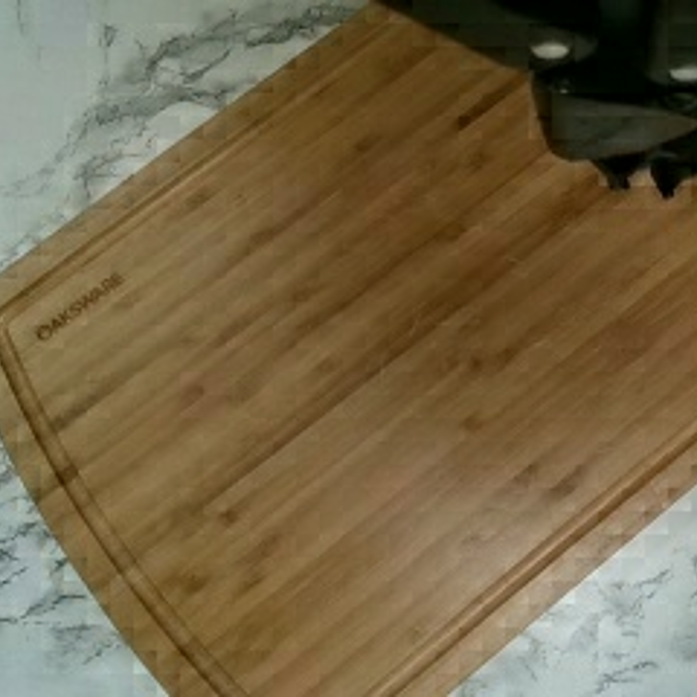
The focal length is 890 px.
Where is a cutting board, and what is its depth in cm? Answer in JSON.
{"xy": [437, 393], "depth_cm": 43.0}
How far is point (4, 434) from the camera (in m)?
0.434
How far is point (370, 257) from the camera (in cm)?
44.4
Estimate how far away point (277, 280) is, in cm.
44.3
